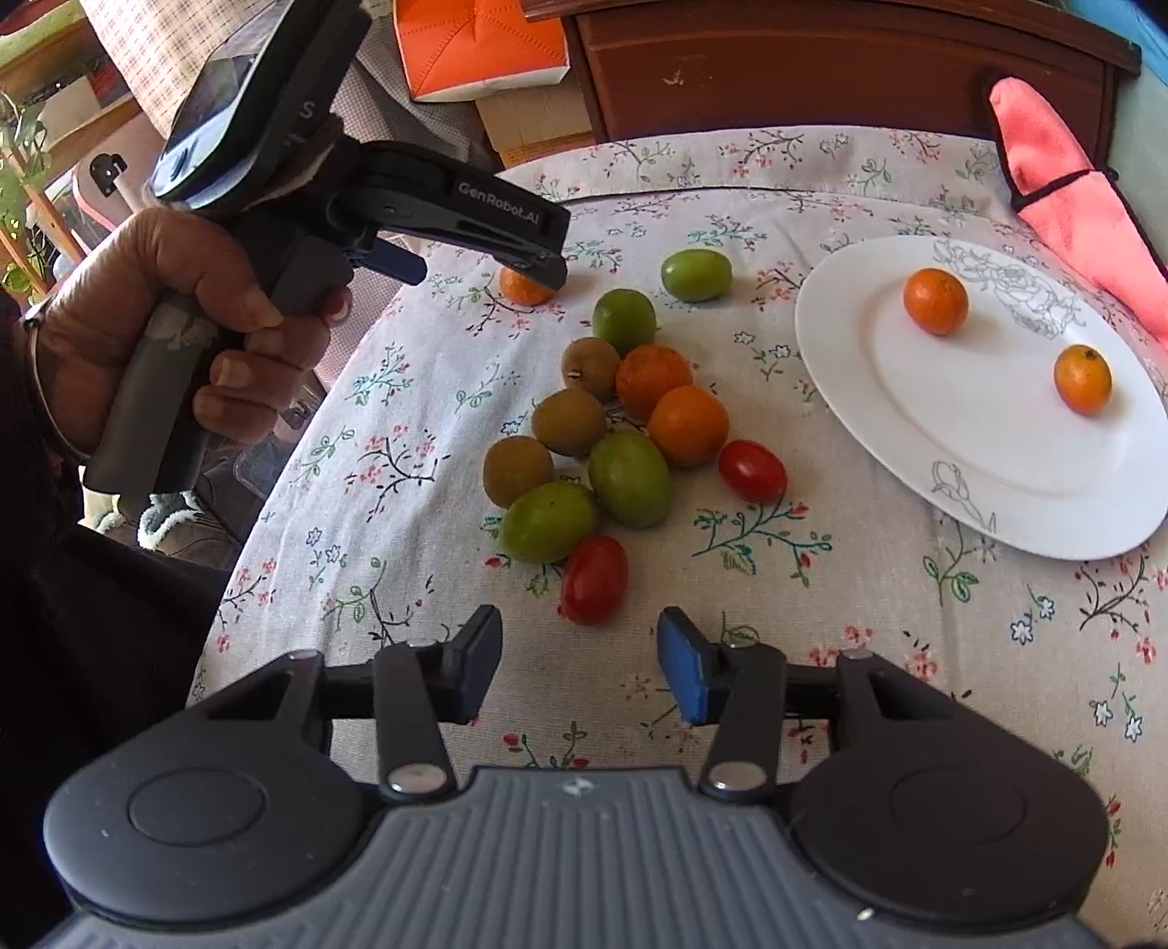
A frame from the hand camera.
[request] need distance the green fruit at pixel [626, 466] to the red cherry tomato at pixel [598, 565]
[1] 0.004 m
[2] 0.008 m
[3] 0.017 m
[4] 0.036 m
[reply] 4
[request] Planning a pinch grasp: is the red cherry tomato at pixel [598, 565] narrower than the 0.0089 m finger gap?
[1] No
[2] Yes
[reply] 1
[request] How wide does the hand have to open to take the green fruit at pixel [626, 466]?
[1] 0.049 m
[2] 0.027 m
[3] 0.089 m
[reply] 2
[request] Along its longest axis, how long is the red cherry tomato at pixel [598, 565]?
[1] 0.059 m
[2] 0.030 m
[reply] 2
